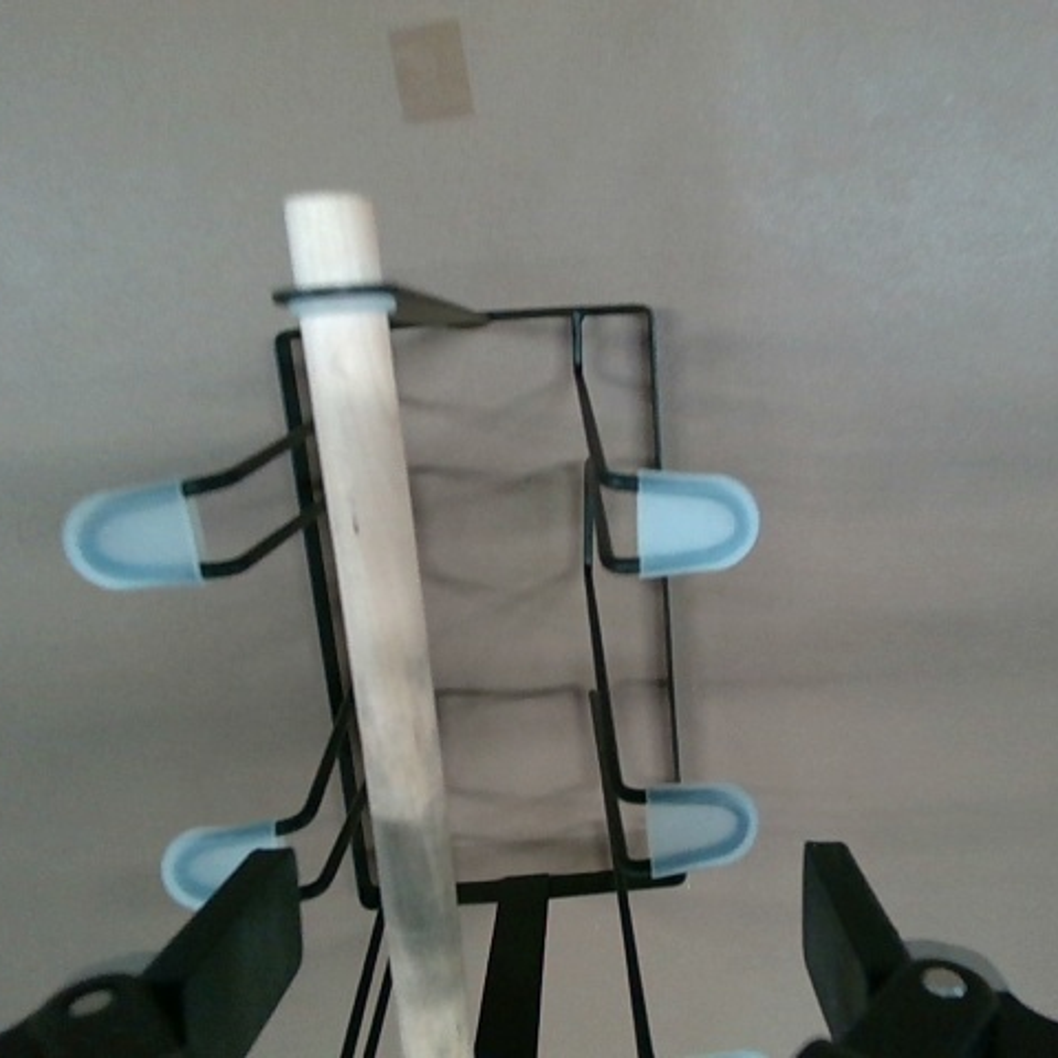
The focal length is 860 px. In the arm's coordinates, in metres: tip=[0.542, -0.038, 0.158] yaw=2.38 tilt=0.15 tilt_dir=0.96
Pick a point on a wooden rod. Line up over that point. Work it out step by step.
Wooden rod: pixel (333, 252)
Spot straight below the gripper: (570, 601)
Offset right in the image ≈ -0.031 m
Offset up in the image ≈ 0.112 m
Image right, in the arm's axes = (cos(yaw), sin(yaw)) = (cos(2.38), sin(2.38)) = (-0.724, 0.690)
Image up, in the arm's axes = (-sin(yaw), cos(yaw)) = (-0.690, -0.724)
Move = offset right × image right + offset up × image up = -0.031 × (-0.724, 0.690) + 0.112 × (-0.690, -0.724) = (-0.055, -0.102) m
Target = tip + move = (0.542, -0.038) + (-0.055, -0.102) = (0.487, -0.140) m
Length of the move = √((-0.055)² + (-0.102)²) = 0.116 m
Lined up before moving (within 0.02 m)? 0.116 ≥ 0.02, so no
